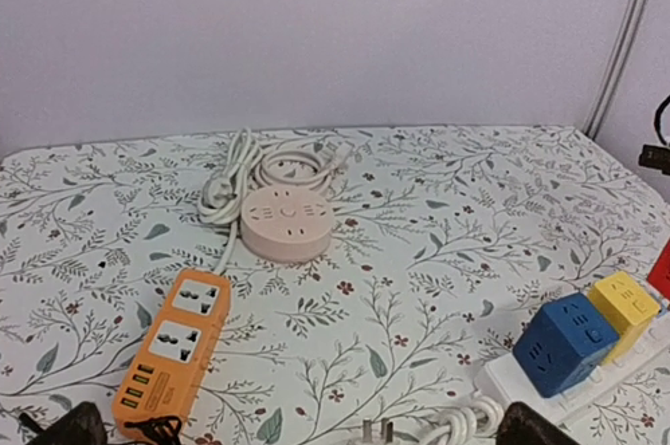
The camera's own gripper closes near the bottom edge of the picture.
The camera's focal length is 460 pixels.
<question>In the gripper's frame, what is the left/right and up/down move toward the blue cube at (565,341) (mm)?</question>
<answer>203 millimetres to the right; 137 millimetres down</answer>
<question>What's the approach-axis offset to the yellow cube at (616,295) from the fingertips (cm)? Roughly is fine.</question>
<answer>22 centimetres</answer>
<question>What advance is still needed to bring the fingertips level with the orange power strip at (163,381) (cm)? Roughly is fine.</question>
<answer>16 centimetres</answer>
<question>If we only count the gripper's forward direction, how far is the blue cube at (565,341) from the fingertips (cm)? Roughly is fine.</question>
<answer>17 centimetres</answer>
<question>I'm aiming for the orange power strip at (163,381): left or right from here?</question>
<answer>Left</answer>
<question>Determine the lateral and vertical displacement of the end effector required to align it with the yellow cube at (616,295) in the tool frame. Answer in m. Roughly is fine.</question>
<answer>0.29 metres to the right; 0.14 metres down</answer>
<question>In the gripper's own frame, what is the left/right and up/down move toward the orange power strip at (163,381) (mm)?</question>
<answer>101 millimetres to the left; 161 millimetres down</answer>
